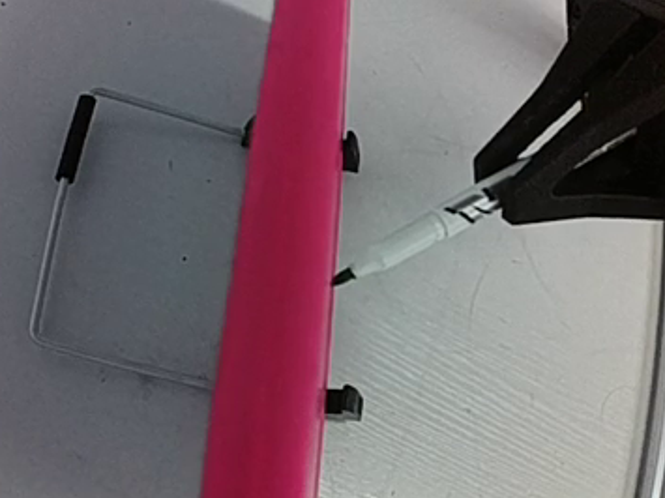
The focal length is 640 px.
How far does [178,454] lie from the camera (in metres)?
0.29

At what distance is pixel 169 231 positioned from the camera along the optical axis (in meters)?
0.34

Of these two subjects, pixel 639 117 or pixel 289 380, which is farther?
pixel 639 117

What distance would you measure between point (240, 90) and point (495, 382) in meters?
0.25

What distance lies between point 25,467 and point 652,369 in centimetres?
42.8

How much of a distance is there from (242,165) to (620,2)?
244mm

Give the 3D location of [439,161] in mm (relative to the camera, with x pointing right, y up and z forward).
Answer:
(75, 61, 441)

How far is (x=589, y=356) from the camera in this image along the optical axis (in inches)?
16.59

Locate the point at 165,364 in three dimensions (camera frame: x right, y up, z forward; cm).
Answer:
(-8.3, -5.8, 30.9)

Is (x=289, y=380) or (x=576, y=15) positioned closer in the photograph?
(x=289, y=380)

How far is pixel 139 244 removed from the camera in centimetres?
33.0

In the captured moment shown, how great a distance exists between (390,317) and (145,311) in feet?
0.46

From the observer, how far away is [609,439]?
0.40 meters

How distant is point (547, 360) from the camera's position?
1.329 ft

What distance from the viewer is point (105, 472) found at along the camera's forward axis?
0.28 meters

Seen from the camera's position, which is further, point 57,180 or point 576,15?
point 57,180

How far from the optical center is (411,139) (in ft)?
1.44

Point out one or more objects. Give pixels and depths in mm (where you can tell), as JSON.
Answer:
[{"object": "marker", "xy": [424, 234], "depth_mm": 181}, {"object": "wire stand", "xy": [105, 238]}]
